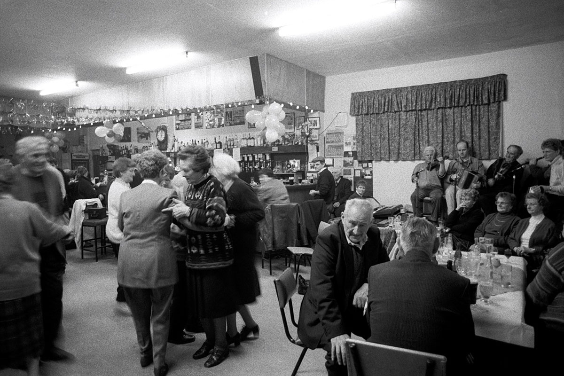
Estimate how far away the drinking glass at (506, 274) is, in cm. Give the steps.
Opposite edges: (506, 264), (505, 288)
Actual size ≈ 16.1 cm
Apparent size = sqrt((506 - 505)^2 + (288 - 264)^2) = 24 px
Focal length ≈ 400 px
Distance = focal length * actual size / apparent size = 400 * 16.1 / 24 = 268.3 cm
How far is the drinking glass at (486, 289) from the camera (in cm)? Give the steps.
Opposite edges: (485, 279), (486, 302)
Actual size ≈ 13.5 cm
Apparent size = sqrt((486 - 485)^2 + (302 - 279)^2) = 23 px
Distance = focal length * actual size / apparent size = 400 * 13.5 / 23 = 234.8 cm
